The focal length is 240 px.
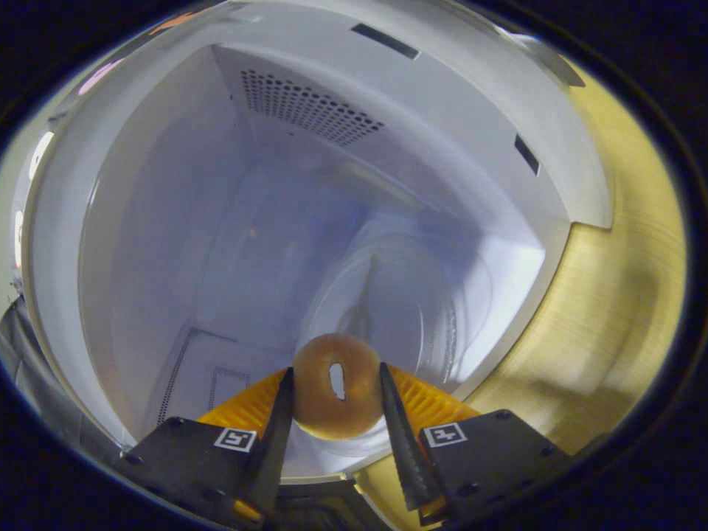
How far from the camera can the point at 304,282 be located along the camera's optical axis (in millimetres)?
310

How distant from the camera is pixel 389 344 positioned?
0.556ft

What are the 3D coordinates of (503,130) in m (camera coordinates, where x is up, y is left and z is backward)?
(0.060, -0.060, -0.064)

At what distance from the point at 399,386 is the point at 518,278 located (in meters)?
0.09

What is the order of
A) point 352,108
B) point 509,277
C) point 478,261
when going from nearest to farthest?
1. point 352,108
2. point 509,277
3. point 478,261

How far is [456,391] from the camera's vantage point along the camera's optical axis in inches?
4.31

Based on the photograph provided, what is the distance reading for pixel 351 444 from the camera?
133 mm

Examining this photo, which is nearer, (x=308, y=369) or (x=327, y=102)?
(x=327, y=102)

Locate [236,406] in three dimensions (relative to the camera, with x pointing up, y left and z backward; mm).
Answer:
(-70, 50, -77)

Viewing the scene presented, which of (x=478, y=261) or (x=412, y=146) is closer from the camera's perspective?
(x=412, y=146)

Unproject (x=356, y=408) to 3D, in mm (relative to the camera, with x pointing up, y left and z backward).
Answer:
(-84, -3, -102)

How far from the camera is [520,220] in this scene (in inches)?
3.33

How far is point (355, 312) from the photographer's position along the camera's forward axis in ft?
0.73

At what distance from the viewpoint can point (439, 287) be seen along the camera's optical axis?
0.516ft

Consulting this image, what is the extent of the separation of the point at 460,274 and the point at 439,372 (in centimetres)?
7.2

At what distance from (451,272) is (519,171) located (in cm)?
9.3

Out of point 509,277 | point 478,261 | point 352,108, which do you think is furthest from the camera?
point 478,261

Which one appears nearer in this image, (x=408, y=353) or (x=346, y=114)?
(x=346, y=114)

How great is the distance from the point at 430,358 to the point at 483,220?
0.325 ft

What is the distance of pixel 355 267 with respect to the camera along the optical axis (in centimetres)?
25.5

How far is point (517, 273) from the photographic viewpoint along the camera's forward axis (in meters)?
0.11

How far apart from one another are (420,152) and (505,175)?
0.116 feet

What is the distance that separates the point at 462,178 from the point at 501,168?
0.02 meters
